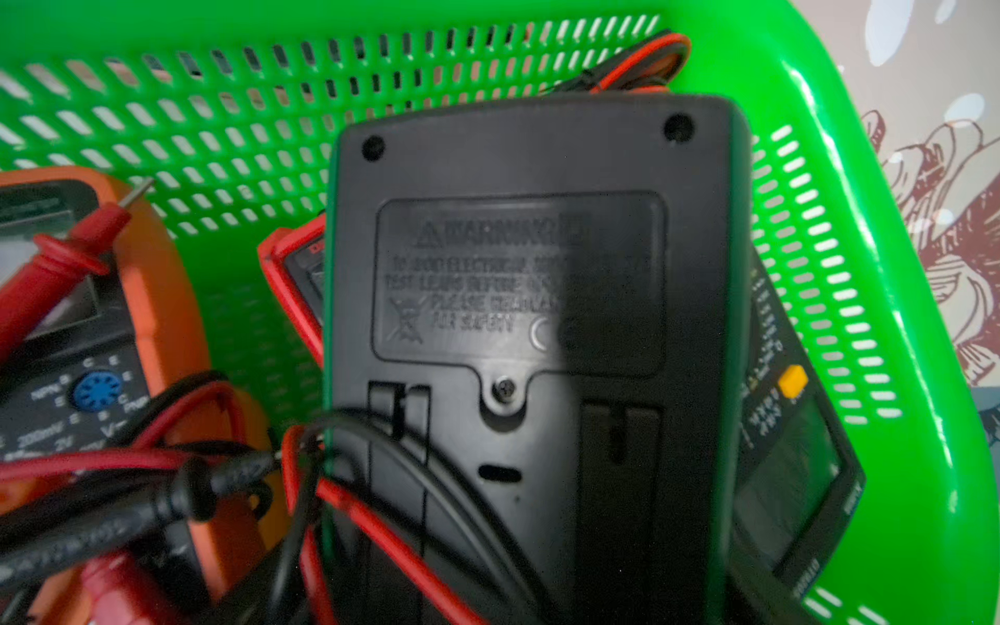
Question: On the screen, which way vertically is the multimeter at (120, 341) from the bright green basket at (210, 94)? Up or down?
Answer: down

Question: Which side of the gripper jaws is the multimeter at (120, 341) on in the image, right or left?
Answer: left

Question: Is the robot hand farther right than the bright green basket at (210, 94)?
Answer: yep

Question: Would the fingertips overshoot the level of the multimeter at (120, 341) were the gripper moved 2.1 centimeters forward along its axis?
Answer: yep

